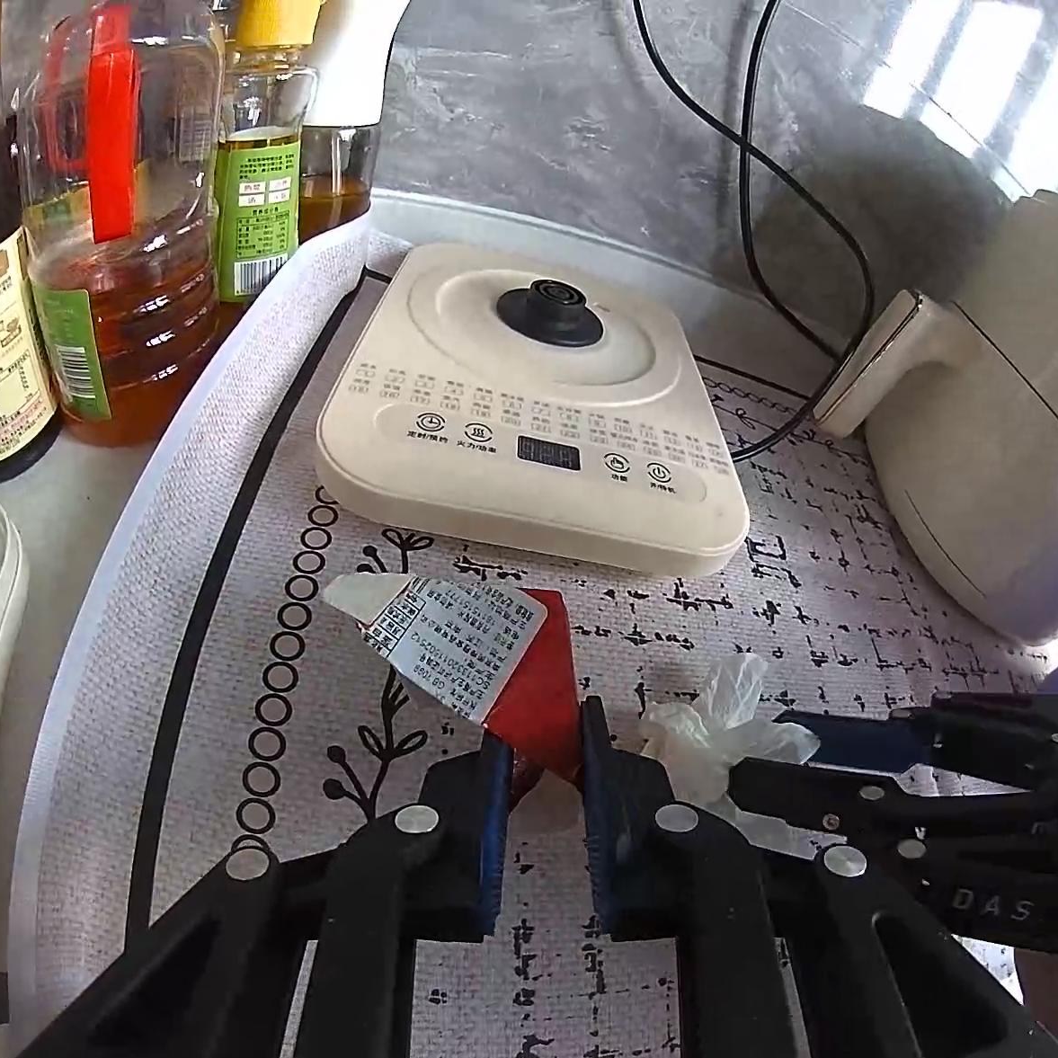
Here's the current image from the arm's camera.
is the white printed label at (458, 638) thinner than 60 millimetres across Yep
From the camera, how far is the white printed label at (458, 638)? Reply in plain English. Approximately 106 millimetres.
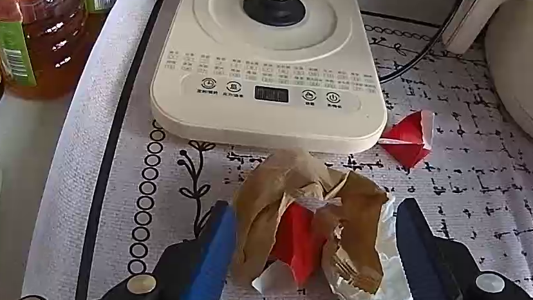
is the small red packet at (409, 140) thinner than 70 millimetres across Yep
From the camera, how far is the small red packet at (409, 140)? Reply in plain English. Approximately 304 millimetres.
